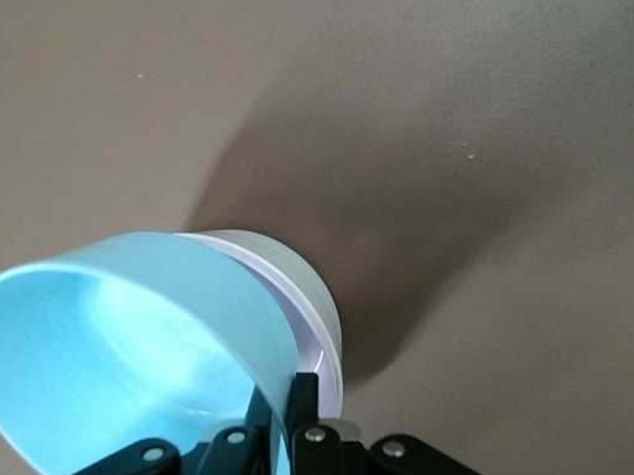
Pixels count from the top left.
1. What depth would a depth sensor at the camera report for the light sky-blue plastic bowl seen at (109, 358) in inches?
roughly 7.5 in
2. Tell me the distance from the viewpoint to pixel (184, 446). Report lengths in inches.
roughly 7.5 in
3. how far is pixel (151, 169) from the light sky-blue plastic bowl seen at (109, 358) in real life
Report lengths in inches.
roughly 3.5 in
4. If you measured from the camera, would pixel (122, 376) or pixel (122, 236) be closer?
pixel (122, 236)
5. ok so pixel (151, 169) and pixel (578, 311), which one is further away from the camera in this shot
pixel (151, 169)
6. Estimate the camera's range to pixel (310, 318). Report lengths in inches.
roughly 6.9 in
